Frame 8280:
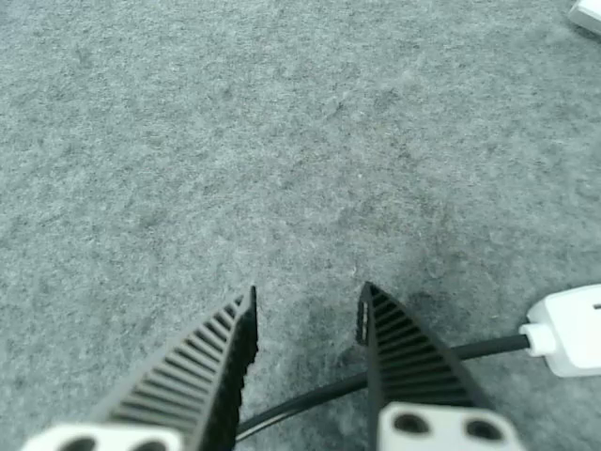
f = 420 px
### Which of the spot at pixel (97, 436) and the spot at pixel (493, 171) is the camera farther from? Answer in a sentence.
Checking the spot at pixel (97, 436) against the spot at pixel (493, 171), the farther from the camera turns out to be the spot at pixel (493, 171).

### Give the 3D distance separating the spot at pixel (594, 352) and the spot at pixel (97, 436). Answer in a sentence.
distance from the spot at pixel (594, 352) to the spot at pixel (97, 436) is roughly 15.2 cm

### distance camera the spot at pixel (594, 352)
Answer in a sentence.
The depth of the spot at pixel (594, 352) is 14.3 cm.

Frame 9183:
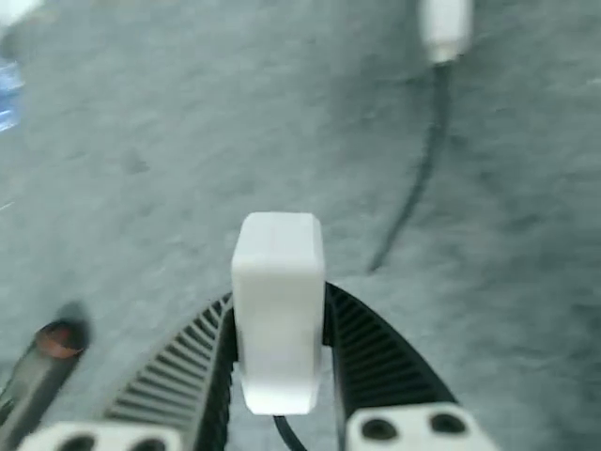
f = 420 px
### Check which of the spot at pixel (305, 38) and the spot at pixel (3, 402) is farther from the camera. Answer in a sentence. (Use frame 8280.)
Depth comparison of the spot at pixel (305, 38) and the spot at pixel (3, 402): the farther is the spot at pixel (305, 38).

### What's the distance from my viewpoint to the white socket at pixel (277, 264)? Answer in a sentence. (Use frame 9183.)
The picture puts the white socket at pixel (277, 264) at a depth of 10.2 cm.

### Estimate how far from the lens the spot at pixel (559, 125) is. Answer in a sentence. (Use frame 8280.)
The distance between the camera and the spot at pixel (559, 125) comes out to 22.8 cm.

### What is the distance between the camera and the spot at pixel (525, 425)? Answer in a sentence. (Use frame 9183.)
The estimated depth of the spot at pixel (525, 425) from the camera is 25.2 cm.

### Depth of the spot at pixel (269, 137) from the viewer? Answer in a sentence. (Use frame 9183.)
From the look of it, the spot at pixel (269, 137) is 28.7 cm from the camera.

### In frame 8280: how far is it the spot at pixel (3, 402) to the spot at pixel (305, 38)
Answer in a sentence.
The spot at pixel (3, 402) and the spot at pixel (305, 38) are 25.7 cm apart.

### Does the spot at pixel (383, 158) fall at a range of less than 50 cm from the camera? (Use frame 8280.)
Yes

